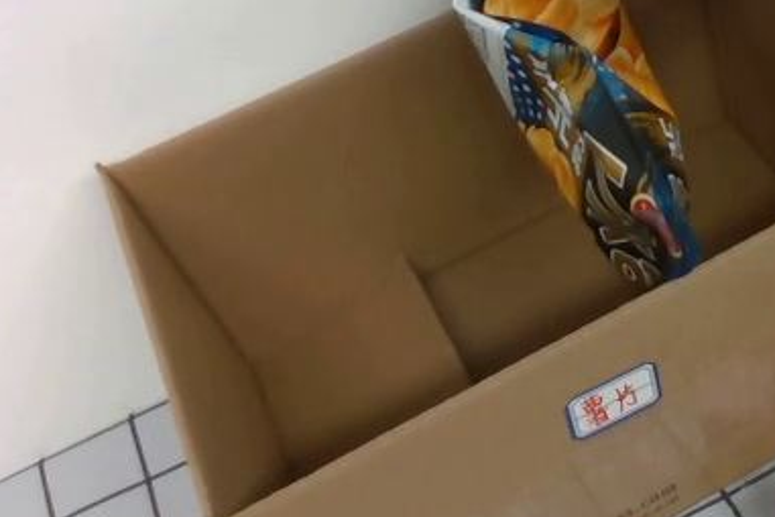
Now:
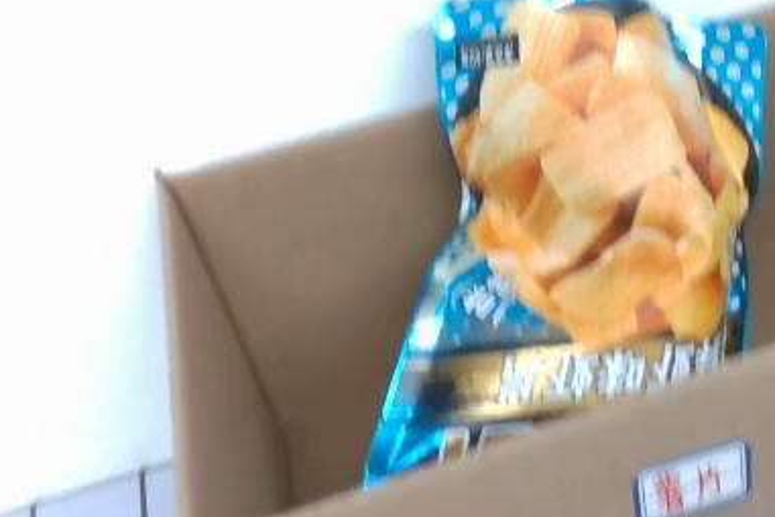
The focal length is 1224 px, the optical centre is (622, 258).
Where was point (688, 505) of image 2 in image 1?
[613, 417]
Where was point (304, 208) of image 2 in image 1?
[235, 181]
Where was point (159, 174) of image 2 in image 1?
[100, 166]
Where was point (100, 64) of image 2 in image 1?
[26, 87]
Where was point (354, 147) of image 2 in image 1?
[272, 122]
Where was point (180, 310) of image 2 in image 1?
[153, 312]
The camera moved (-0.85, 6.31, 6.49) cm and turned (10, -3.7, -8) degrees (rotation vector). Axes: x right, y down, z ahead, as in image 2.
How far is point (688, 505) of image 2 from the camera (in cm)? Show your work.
Same point in image 1: (613, 417)
Lens distortion: small
Without the rotation = (613, 417) rotated by (-10, 3.7, 8) degrees = (655, 644)
Disparity in y = 644 - 505 = 139 px
Pixels from centre = 644 - 258 = 386 px
Depth = (focal length * move down - pixels from centre * move ahead) / disparity = (1224 * 6.31 - 386 * 6.49) / 139 = (7723.44 - 2505.14) / 139 = 5218.3 / 139 = 37.5 cm
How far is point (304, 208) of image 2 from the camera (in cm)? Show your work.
Same point in image 1: (235, 181)
Lens distortion: small
Without the rotation = (235, 181) rotated by (-10, 3.7, 8) degrees = (319, 347)
Disparity in y = 347 - 208 = 139 px
Pixels from centre = 347 - 258 = 89 px
Depth = (focal length * move down - pixels from centre * move ahead) / disparity = (1224 * 6.31 - 89 * 6.49) / 139 = (7723.44 - 577.61) / 139 = 7145.83 / 139 = 51.4 cm
